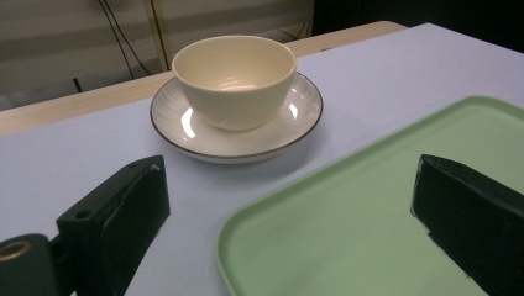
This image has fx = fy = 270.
(1) What does the cream bowl measure across?
Solution: approx. 9.9 cm
